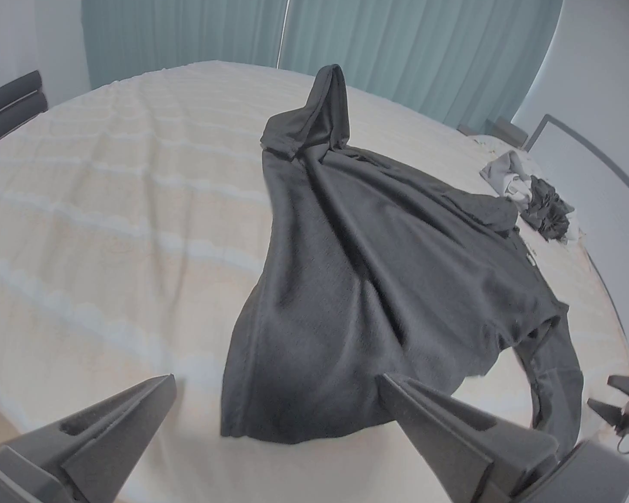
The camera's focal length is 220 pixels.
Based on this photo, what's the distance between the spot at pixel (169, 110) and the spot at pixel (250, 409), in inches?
17.1 inches

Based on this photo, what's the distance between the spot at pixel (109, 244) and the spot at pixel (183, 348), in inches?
3.9 inches

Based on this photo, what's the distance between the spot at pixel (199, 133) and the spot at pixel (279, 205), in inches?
7.4 inches

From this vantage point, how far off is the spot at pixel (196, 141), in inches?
9.5 inches

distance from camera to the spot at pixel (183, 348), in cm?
9.7 centimeters

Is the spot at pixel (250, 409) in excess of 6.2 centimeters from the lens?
Yes

